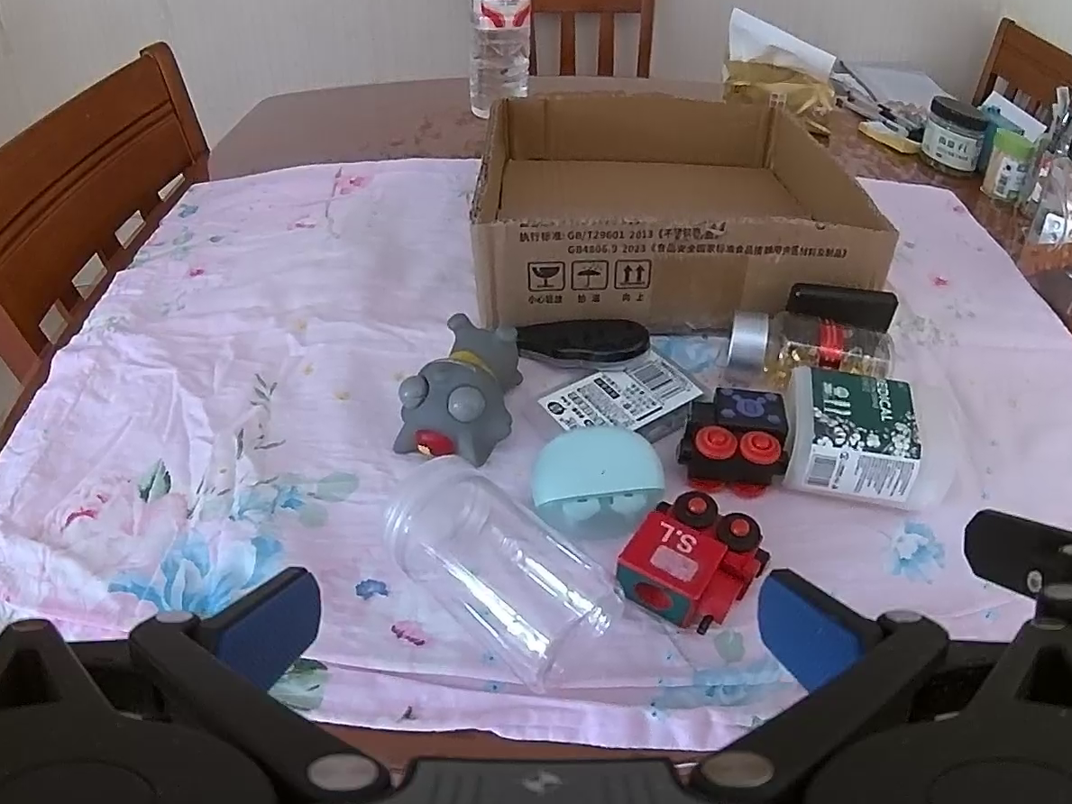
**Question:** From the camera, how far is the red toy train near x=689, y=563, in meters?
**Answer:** 0.254 meters

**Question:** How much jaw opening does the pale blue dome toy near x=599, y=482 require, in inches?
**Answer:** 2.3 inches

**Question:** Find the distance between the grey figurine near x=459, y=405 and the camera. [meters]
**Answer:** 0.308 meters

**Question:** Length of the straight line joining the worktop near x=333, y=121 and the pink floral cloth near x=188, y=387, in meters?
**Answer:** 0.463 meters

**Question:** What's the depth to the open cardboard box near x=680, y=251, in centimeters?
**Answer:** 35.7 centimeters

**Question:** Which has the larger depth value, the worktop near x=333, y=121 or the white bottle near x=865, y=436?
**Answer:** the worktop

